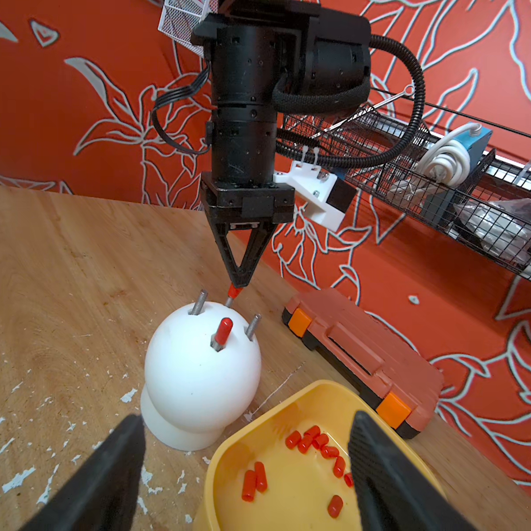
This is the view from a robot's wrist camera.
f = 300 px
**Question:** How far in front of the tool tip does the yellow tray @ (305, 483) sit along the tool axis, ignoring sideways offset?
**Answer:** 121mm

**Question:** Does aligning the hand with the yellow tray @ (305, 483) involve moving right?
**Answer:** Yes

